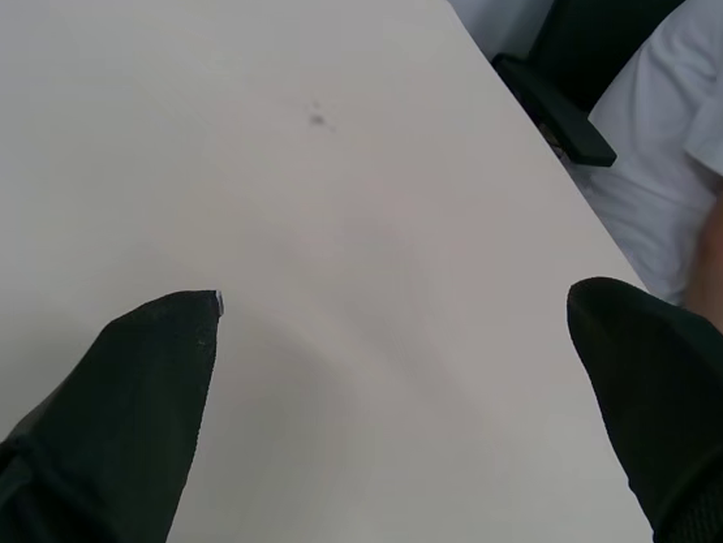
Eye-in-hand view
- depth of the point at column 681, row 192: 63.7 centimeters.
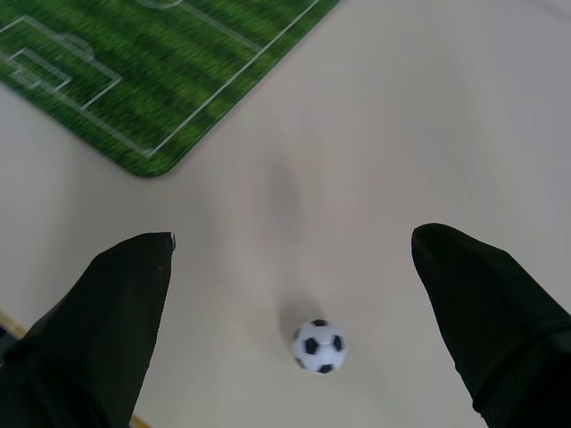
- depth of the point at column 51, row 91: 20.4 centimeters.
